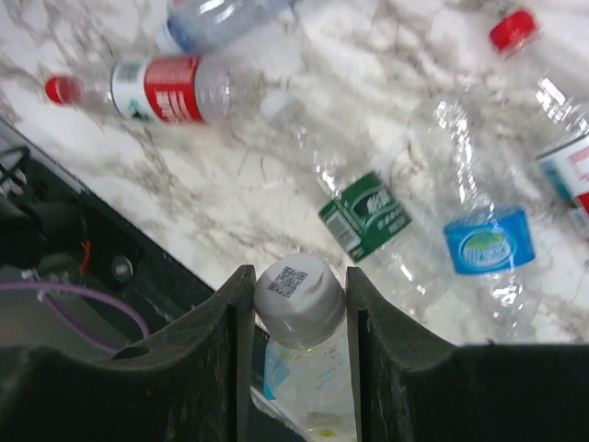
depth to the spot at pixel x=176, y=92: 14 inches
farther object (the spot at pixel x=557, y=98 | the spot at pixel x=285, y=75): the spot at pixel x=285, y=75
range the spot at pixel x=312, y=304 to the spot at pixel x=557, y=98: 12 inches
